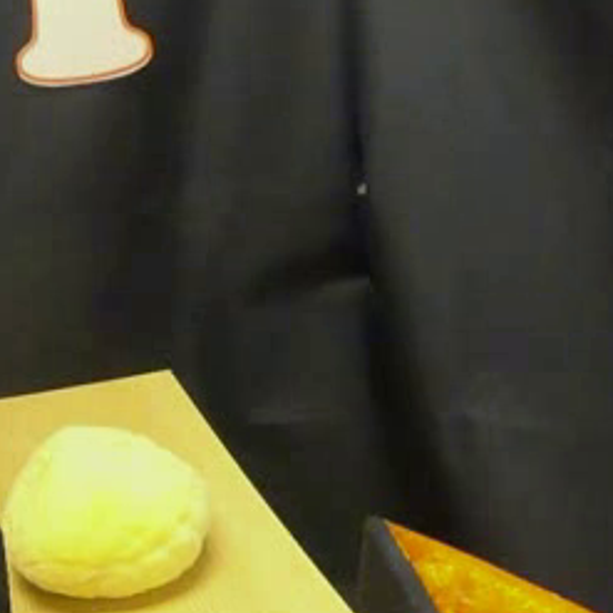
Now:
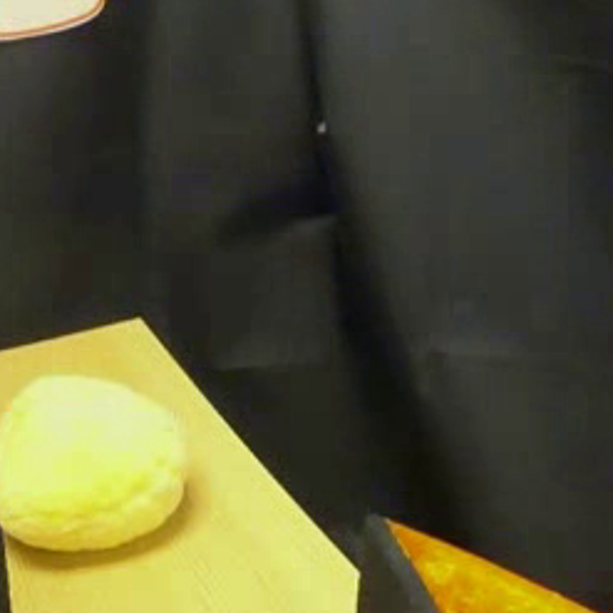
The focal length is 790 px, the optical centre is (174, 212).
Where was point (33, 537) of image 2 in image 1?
[49, 582]
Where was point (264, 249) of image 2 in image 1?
[297, 307]
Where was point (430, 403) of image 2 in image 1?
[452, 465]
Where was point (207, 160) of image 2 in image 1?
[246, 213]
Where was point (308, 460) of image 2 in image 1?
[327, 514]
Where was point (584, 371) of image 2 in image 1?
[607, 439]
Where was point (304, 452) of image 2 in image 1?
[323, 506]
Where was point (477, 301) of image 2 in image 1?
[506, 366]
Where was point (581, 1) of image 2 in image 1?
out of view
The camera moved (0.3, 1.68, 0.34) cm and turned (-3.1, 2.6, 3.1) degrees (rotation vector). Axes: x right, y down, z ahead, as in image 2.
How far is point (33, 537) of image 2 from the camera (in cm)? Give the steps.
In image 1: (49, 582)
Lens distortion: too large to triangulate
Depth by eye ≈ 53.2 cm
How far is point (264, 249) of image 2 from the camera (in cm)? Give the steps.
In image 1: (297, 307)
Lens distortion: too large to triangulate
Depth by eye ≈ 96.4 cm
